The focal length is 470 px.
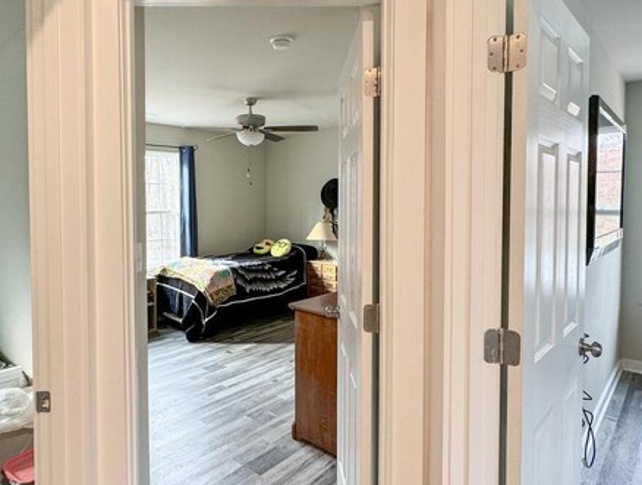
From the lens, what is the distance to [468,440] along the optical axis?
114 cm

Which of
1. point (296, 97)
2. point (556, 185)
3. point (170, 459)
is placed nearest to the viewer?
point (556, 185)

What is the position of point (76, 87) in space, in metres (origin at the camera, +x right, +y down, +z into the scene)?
(-0.60, -0.38, 1.12)

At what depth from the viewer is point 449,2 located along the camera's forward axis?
1.19m

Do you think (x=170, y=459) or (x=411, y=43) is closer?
(x=411, y=43)

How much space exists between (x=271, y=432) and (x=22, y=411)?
1.41m

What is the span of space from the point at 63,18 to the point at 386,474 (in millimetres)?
1446

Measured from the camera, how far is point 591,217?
2291 mm

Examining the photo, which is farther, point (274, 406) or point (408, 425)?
point (274, 406)

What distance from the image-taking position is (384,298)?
4.25 feet

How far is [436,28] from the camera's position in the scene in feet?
4.12

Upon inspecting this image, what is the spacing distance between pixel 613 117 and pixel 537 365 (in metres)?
2.19

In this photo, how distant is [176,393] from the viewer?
3.35 meters

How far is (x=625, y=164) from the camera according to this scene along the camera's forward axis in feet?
12.3

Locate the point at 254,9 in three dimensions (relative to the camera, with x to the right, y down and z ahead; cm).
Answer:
(-38, -126, 263)

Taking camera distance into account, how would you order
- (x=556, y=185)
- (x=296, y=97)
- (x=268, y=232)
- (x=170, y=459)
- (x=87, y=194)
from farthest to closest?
(x=268, y=232) > (x=296, y=97) > (x=170, y=459) > (x=556, y=185) > (x=87, y=194)

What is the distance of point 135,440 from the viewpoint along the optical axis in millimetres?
1224

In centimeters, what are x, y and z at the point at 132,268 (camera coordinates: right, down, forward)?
(-53, 7, 124)

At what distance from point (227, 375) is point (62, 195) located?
2.93 metres

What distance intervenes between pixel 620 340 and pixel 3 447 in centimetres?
450

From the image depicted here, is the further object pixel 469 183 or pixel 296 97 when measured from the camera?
pixel 296 97

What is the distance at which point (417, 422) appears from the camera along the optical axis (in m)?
1.26

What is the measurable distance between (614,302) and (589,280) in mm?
1378
